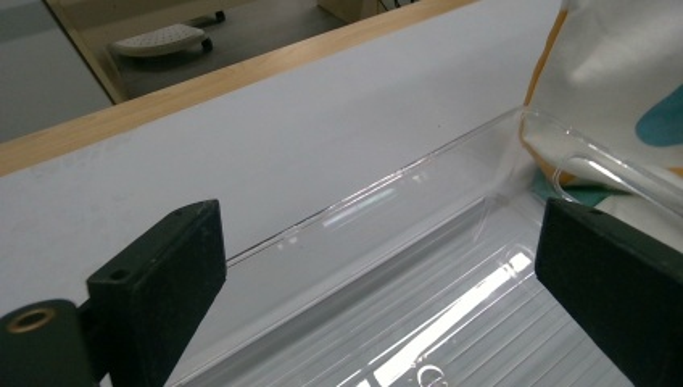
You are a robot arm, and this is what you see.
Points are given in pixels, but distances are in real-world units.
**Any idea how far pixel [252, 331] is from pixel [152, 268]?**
6.2 inches.

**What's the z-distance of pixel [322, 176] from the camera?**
11.2 inches.

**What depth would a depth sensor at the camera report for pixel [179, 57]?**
67.4 inches.

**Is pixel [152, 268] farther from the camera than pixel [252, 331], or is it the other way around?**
Pixel [252, 331].

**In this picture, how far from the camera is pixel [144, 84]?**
62.0 inches.

